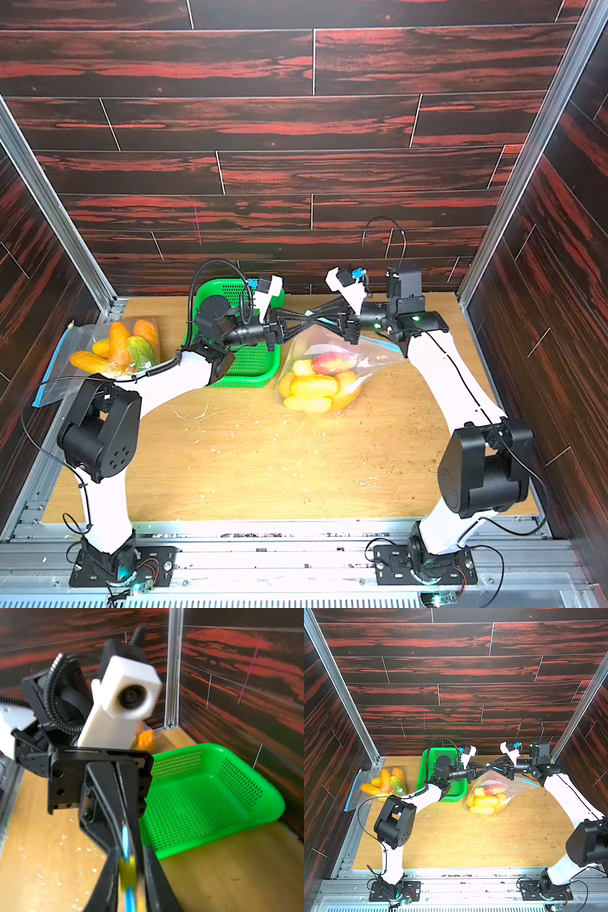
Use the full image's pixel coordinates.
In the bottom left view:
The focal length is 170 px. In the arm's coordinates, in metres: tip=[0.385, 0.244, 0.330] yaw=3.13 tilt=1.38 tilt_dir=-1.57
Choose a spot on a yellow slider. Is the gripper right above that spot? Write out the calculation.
Yellow slider: pixel (128, 870)
Going straight down, the gripper lands at: (128, 857)
Offset right in the image ~ 0.000 m
Offset up in the image ~ -0.005 m
Image right, in the arm's axes = (cos(yaw), sin(yaw)) = (cos(3.13), sin(3.13)) = (-1.000, 0.012)
Image up, in the arm's axes = (-sin(yaw), cos(yaw)) = (-0.012, -1.000)
Move = offset right * image right + offset up * image up = 0.000 * (-1.000, 0.012) + (-0.005) * (-0.012, -1.000) = (0.000, 0.005) m
Goal = tip + move = (0.385, 0.244) + (0.000, 0.005) = (0.385, 0.249) m
Distance to move = sqrt(0.000**2 + 0.005**2) = 0.005 m
Lined up (within 0.02 m)? 0.005 < 0.02, so yes
